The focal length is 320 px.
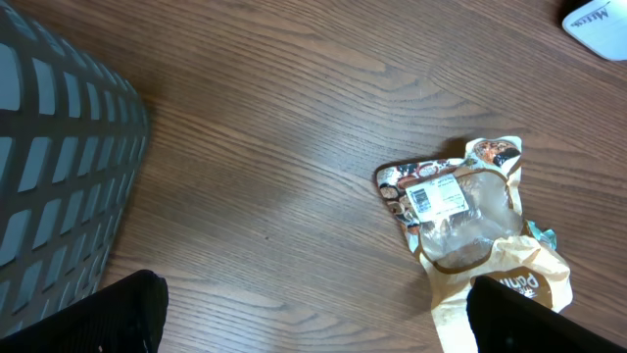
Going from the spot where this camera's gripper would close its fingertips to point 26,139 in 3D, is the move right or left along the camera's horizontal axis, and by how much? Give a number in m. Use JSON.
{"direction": "left", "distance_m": 0.119}

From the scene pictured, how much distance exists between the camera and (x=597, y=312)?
401 millimetres

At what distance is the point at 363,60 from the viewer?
0.335m

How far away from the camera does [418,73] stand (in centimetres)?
34.2

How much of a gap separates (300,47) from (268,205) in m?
0.168

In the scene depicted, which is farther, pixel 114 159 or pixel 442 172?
pixel 442 172

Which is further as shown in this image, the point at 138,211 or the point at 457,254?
the point at 457,254

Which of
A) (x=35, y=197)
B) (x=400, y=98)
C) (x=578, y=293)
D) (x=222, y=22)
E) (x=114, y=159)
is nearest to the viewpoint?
(x=35, y=197)

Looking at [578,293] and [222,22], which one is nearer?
[222,22]

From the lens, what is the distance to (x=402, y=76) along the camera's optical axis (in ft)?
1.118

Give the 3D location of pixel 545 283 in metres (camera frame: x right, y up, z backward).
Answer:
(0.222, -0.102, -0.305)

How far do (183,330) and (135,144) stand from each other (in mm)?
216

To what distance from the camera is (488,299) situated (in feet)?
0.284

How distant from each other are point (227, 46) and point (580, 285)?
0.504m

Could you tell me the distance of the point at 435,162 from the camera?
34.7 cm

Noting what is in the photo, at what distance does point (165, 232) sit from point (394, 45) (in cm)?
31.4

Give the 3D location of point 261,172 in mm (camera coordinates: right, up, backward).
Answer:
(-58, 6, -338)

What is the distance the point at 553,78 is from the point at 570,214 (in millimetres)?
163

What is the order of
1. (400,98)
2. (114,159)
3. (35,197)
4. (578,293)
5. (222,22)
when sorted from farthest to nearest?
(578,293)
(400,98)
(222,22)
(114,159)
(35,197)

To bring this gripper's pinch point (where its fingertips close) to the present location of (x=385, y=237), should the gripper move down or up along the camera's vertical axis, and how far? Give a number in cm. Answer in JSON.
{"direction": "down", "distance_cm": 3.4}

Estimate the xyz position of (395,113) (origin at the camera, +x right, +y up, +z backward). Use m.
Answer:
(0.086, 0.070, -0.345)

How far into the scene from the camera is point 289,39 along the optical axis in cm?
32.5

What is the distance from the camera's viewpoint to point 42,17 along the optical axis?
0.300m

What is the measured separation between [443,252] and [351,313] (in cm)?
12.8

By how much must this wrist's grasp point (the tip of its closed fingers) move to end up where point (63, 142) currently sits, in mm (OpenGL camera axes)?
(-125, 51, -62)

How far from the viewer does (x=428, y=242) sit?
36.5cm

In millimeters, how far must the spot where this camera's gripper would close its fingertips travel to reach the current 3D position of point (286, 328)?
304
